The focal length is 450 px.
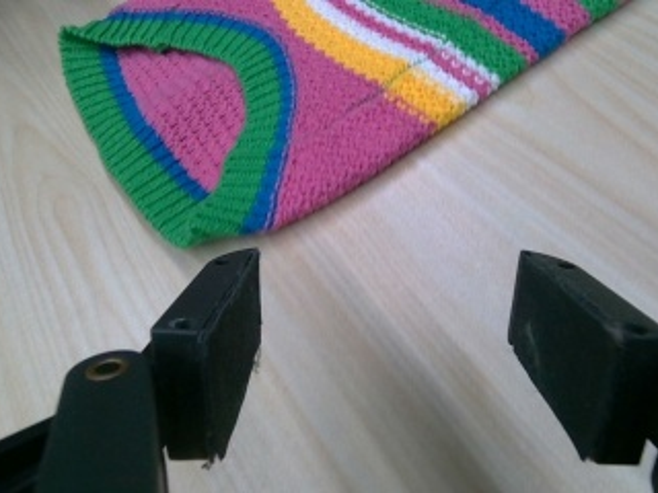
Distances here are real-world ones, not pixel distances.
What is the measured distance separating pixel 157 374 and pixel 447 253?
0.10 meters

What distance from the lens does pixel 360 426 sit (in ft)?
0.42

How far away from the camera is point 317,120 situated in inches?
6.62

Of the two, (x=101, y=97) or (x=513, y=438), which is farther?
(x=101, y=97)

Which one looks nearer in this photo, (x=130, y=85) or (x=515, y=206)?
(x=515, y=206)

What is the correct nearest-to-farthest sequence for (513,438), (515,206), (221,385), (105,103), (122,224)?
(221,385)
(513,438)
(515,206)
(122,224)
(105,103)

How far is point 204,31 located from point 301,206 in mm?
108

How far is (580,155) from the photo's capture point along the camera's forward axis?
15.0 centimetres

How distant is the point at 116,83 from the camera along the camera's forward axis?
203 millimetres

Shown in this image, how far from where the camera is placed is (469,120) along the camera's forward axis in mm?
165

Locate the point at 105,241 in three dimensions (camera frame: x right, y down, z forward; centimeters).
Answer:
(-8.4, -0.2, 17.1)

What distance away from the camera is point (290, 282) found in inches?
5.91

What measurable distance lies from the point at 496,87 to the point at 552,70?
0.02 metres

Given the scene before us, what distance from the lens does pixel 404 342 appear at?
5.31 inches

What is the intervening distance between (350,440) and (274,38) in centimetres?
16.2

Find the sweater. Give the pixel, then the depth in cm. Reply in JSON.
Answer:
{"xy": [247, 114], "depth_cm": 17.8}

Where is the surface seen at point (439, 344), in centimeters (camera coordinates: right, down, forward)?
(3.3, 2.9, 13.3)

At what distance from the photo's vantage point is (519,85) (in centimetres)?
16.7
